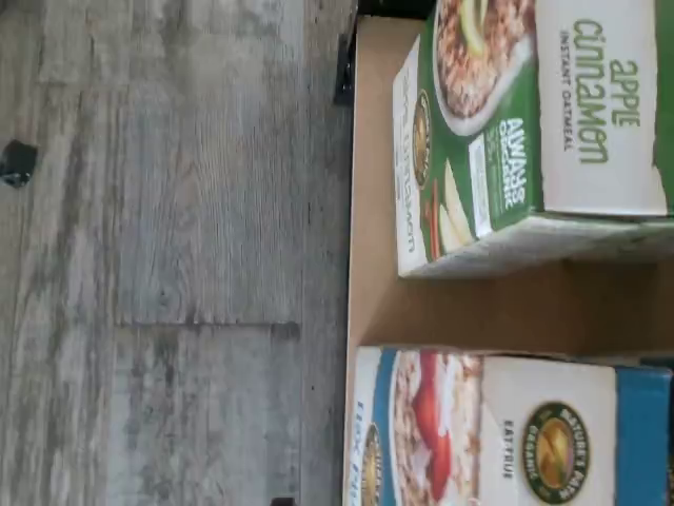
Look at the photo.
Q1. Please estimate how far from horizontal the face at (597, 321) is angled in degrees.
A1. 4

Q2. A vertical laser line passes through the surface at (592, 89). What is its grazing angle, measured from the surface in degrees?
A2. 86

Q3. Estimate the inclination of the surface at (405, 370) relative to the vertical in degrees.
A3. 7

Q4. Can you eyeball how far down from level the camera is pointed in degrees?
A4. 80

